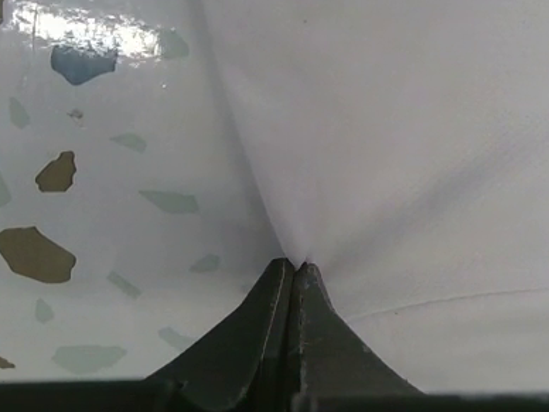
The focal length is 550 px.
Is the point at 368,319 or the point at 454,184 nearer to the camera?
the point at 454,184

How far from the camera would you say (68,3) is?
121 millimetres

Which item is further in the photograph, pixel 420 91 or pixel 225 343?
pixel 420 91

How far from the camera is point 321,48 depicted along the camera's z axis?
127mm

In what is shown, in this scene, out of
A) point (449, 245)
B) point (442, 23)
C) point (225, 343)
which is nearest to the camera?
point (225, 343)

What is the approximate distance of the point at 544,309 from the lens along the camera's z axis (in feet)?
0.55

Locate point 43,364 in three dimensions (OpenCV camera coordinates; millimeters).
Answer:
(-68, 47, 171)

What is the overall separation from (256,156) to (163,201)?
27mm

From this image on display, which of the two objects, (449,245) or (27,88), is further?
(449,245)

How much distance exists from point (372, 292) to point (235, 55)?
0.256 feet

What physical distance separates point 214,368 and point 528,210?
106 mm

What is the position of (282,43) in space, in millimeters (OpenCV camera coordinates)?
(2, -38, 126)

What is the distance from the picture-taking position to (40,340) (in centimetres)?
16.7

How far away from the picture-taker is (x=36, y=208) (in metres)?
0.14

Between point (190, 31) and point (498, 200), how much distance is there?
9.1cm

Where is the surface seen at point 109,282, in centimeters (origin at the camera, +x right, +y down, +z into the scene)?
(-4.5, 2.1, 15.8)

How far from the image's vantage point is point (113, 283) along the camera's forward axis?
0.16 m

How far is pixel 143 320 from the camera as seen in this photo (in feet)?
0.54

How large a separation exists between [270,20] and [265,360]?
0.08m

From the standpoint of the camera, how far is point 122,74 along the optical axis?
12.9cm

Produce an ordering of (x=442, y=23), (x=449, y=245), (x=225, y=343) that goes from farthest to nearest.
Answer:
(x=449, y=245)
(x=442, y=23)
(x=225, y=343)

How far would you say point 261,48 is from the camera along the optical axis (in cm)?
12.7
